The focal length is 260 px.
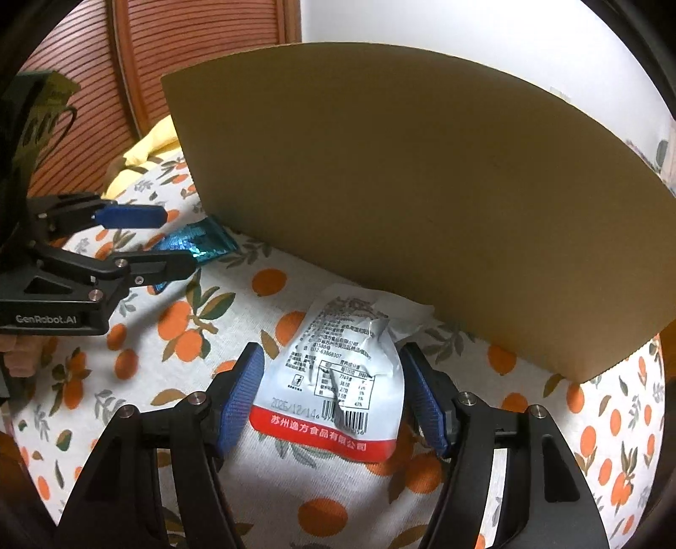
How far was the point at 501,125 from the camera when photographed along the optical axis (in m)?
0.050

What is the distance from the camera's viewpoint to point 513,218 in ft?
0.226

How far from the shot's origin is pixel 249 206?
0.483ft

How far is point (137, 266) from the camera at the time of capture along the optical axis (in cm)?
10.4

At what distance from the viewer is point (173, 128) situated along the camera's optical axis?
0.435m

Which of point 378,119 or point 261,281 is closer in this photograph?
point 378,119

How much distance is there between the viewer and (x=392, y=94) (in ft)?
0.200

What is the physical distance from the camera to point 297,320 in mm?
137

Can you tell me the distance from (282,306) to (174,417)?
8.8 centimetres

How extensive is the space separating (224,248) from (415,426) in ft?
0.507

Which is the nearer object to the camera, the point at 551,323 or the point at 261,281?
the point at 551,323

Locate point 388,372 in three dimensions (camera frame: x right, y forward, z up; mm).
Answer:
(24, 100, -38)

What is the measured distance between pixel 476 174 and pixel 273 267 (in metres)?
0.125

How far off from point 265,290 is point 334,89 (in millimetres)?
112

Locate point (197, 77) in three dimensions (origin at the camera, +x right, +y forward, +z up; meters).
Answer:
(-0.064, 0.085, 0.097)

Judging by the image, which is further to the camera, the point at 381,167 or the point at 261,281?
the point at 261,281

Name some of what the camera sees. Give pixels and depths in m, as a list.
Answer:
- white pouch [338, 376]: 0.100 m

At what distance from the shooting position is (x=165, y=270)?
0.119 meters
